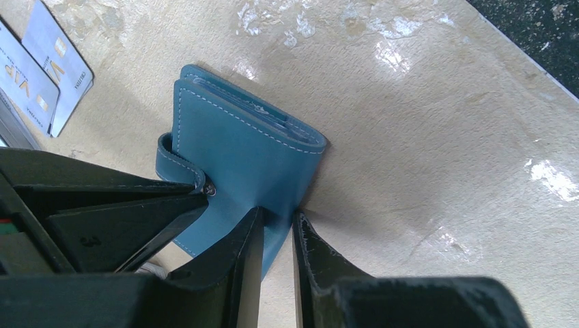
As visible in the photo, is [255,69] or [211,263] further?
[255,69]

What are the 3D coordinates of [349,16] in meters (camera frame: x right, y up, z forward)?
(0.020, 0.055, 0.107)

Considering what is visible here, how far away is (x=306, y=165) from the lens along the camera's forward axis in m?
0.128

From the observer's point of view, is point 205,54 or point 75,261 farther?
point 205,54

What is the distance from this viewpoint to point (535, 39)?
0.101 meters

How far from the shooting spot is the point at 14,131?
24.2 centimetres

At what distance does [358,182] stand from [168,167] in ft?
0.324

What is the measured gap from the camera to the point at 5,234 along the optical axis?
0.070 meters

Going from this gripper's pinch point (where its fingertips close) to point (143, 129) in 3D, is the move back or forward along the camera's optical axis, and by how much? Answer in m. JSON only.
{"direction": "forward", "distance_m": 0.030}

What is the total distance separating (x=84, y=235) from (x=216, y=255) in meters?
0.039

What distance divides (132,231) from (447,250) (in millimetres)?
125

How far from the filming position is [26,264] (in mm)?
69

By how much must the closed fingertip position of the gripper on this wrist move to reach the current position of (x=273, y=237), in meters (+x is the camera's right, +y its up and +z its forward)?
(-0.003, -0.012, 0.002)

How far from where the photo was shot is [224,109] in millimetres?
133

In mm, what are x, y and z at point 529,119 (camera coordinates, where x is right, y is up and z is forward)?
(78, 15, 96)

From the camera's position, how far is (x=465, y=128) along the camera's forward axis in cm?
10.5

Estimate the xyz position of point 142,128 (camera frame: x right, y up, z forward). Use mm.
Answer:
(-93, 24, 179)

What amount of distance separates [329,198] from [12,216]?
0.111 m

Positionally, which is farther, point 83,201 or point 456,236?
point 456,236

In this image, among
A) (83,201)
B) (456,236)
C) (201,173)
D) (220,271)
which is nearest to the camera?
(220,271)

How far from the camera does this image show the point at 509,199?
0.352 feet

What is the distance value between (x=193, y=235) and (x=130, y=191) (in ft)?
0.223

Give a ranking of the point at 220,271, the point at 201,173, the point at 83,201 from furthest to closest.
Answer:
1. the point at 201,173
2. the point at 83,201
3. the point at 220,271

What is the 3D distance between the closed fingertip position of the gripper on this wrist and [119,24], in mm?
133

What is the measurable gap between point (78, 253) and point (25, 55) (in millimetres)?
199

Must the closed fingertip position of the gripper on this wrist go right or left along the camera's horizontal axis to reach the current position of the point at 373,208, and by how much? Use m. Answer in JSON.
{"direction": "right", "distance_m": 0.044}

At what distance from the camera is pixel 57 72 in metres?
0.192
